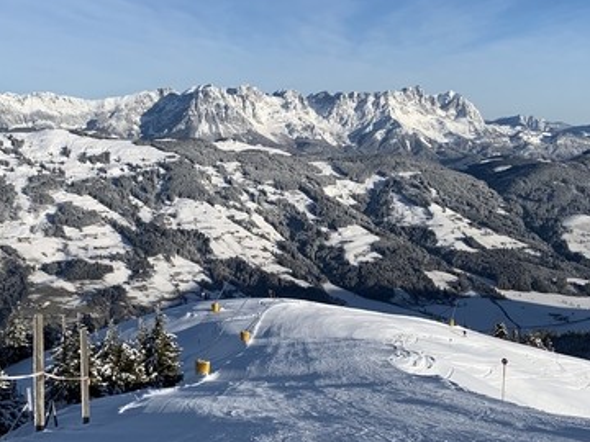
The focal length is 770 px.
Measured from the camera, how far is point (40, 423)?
2372 centimetres

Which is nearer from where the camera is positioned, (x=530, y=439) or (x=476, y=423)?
(x=530, y=439)

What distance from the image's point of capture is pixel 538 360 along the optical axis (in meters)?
54.3

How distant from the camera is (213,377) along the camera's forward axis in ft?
142

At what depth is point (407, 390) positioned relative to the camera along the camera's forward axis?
30.1 meters

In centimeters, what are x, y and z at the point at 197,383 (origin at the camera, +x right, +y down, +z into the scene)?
(-505, 847, 3931)

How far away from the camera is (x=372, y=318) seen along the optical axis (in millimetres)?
69930

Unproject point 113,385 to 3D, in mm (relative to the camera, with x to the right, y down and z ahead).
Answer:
(-11073, 10110, 46156)

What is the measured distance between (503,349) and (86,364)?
38.4 meters

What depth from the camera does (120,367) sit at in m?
47.1

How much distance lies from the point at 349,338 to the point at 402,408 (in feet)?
115

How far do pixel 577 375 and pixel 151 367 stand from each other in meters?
27.5

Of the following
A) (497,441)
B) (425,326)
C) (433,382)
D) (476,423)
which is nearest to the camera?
(497,441)

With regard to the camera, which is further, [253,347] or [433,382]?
[253,347]

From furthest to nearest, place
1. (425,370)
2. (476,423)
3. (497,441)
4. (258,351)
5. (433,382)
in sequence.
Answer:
(258,351) → (425,370) → (433,382) → (476,423) → (497,441)

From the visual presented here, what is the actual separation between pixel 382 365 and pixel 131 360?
52.5 ft

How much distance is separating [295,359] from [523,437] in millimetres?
32849

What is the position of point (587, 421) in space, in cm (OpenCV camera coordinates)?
(775, 536, 2082)

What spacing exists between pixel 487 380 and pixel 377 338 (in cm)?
1571

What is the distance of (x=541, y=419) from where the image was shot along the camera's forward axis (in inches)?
800

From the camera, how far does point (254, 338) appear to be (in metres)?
63.8

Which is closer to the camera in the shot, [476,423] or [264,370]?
[476,423]

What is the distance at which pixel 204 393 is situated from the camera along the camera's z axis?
31.8 m
